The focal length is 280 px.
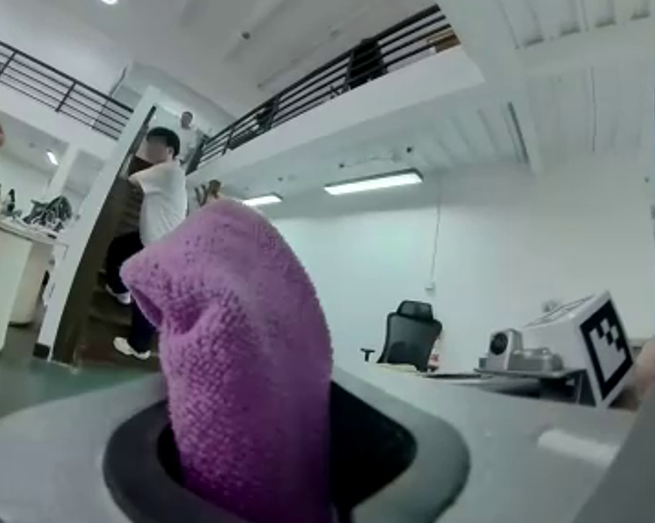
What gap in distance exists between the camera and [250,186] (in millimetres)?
4333

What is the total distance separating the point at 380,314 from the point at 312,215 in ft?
6.125

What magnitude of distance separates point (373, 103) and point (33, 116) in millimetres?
6177

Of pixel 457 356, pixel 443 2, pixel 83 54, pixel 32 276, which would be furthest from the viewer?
pixel 83 54

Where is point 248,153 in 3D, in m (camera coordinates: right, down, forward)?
(-1.049, -1.458, 3.419)

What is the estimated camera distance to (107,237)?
146.1 cm

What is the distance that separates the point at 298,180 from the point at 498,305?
3.028 metres

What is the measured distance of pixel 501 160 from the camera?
249.3cm

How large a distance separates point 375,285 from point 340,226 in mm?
1001

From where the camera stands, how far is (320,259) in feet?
12.519

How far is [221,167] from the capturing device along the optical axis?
4.031m

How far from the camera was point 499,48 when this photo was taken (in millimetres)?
1218

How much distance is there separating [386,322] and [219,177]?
330.3 centimetres

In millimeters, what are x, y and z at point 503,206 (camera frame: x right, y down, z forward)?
(1679, -471, 2419)

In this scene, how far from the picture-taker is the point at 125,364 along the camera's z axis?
1.712 metres

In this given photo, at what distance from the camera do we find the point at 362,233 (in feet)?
11.392

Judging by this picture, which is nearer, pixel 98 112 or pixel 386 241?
pixel 386 241

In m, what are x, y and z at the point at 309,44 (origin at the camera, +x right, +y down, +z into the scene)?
(-0.262, -4.670, 4.888)

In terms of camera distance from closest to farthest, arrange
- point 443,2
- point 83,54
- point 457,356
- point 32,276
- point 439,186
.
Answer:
point 443,2
point 32,276
point 457,356
point 439,186
point 83,54

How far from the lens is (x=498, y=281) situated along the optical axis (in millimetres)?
2338

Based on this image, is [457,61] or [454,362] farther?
[454,362]

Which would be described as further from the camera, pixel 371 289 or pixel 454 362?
pixel 371 289

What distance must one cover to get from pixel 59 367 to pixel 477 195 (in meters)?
3.679
